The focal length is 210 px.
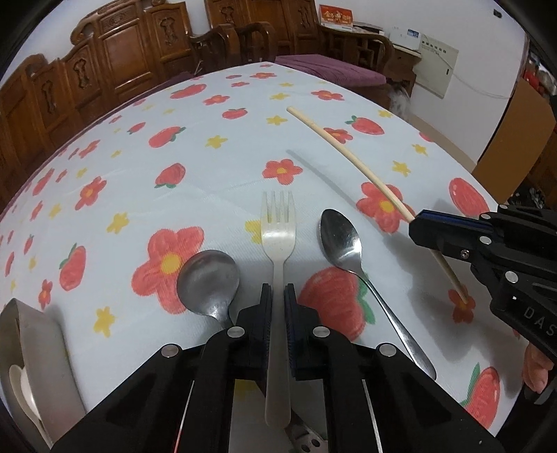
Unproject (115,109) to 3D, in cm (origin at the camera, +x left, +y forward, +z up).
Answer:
(74.5, 63.2, 58.1)

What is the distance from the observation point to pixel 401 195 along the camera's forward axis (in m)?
0.174

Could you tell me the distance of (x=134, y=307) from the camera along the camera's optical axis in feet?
0.399

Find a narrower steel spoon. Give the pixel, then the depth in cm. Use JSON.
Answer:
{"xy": [343, 244], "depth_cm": 13.5}

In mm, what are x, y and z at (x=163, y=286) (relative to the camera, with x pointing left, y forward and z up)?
(79, 131, -34)

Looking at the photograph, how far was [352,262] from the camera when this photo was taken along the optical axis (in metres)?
0.136

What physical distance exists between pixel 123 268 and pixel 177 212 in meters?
0.066

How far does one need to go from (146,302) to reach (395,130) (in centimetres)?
34.3

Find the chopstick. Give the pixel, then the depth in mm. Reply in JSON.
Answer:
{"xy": [348, 155], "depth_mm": 133}

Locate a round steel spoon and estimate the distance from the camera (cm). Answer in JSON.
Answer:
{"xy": [208, 279], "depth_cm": 12.7}

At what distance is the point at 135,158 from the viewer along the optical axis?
0.699 ft

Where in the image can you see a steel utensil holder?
(34,334)

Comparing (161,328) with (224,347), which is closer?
(224,347)

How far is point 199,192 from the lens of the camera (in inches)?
6.90

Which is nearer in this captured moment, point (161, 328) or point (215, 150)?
point (161, 328)

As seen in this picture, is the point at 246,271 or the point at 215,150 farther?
the point at 215,150

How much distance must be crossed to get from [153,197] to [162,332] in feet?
0.406

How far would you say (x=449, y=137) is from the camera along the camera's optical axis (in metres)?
1.041

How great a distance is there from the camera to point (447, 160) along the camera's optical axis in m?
0.215

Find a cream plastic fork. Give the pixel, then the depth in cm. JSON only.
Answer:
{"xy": [278, 236], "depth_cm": 14.8}

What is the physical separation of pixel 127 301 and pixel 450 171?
369 millimetres

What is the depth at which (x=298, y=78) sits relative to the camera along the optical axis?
348mm
